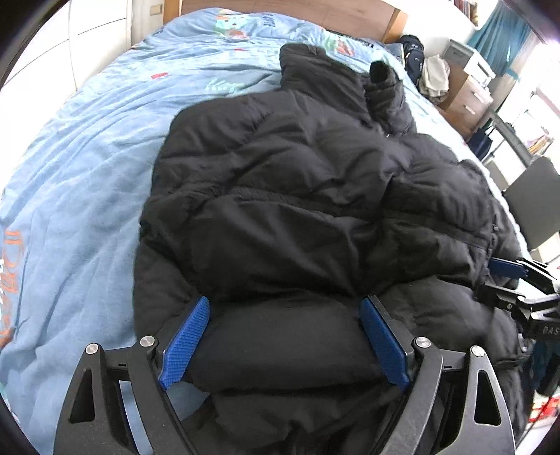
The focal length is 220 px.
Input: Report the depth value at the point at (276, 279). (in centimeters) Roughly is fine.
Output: 10
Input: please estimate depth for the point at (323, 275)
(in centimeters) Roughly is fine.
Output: 10
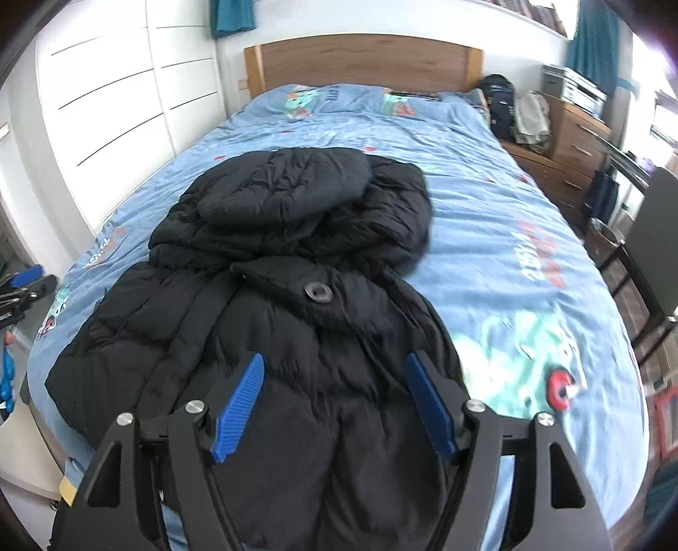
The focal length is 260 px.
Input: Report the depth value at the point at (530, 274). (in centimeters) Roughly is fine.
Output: 39
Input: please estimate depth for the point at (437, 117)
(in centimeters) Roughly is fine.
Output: 108
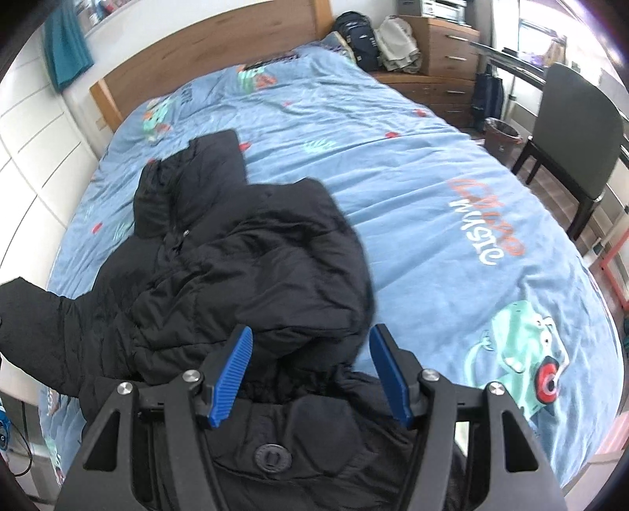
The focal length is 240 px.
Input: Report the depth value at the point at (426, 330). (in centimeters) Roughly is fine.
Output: 28
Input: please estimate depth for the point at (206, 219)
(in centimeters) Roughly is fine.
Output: 37
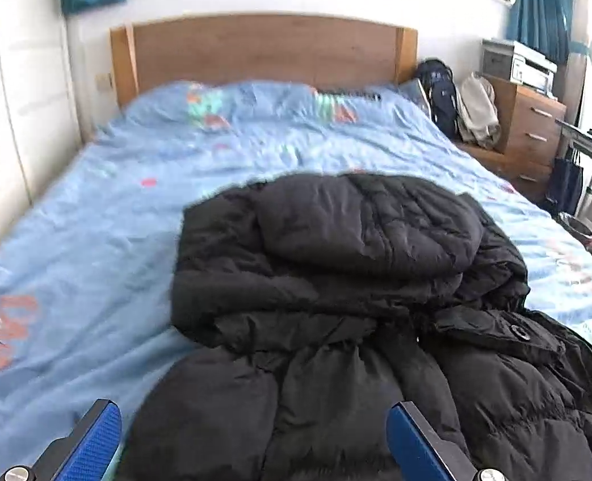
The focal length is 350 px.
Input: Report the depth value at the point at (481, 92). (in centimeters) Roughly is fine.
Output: 170
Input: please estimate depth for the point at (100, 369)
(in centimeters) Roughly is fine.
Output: 34
